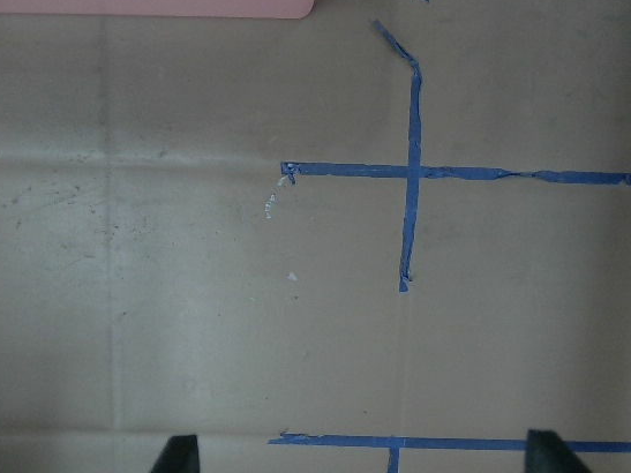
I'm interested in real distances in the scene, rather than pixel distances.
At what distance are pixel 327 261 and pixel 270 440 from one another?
170 mm

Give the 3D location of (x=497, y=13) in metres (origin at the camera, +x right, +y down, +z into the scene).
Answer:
(0.145, -0.177, 0.430)

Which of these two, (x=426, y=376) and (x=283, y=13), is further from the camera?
(x=426, y=376)

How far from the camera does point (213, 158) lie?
17.46 inches

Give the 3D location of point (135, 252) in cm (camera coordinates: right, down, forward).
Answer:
(-15.1, 1.3, 45.3)

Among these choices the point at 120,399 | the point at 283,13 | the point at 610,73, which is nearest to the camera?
the point at 283,13

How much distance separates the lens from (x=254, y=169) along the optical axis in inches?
17.51

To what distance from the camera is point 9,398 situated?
1.537ft

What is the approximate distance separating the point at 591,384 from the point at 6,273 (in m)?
0.517

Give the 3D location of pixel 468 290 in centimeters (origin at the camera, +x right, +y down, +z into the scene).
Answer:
(13.2, 4.6, 45.9)

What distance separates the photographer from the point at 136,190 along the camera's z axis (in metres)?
0.446

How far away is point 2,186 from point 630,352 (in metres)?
0.555

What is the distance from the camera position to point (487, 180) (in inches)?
17.60

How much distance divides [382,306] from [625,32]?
0.296m

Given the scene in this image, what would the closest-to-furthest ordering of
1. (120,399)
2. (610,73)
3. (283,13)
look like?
1. (283,13)
2. (610,73)
3. (120,399)

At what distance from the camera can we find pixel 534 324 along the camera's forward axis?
0.463 metres

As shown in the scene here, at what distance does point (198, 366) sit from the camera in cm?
46.6

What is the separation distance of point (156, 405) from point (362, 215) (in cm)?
24.6

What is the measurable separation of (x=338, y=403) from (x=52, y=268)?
271 millimetres

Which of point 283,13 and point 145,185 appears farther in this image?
point 145,185

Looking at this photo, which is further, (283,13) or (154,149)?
(154,149)

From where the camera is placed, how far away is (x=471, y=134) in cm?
44.2

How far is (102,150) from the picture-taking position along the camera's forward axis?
44.2cm
